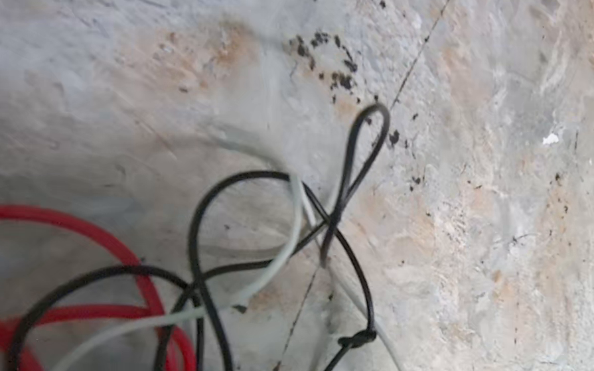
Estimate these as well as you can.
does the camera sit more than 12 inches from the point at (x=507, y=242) No
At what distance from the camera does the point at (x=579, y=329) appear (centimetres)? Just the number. 17.8
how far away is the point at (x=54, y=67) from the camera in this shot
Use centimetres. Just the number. 11.8
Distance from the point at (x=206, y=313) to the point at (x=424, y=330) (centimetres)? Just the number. 7.3
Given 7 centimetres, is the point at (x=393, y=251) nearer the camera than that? No
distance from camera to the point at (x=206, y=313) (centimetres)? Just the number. 11.5
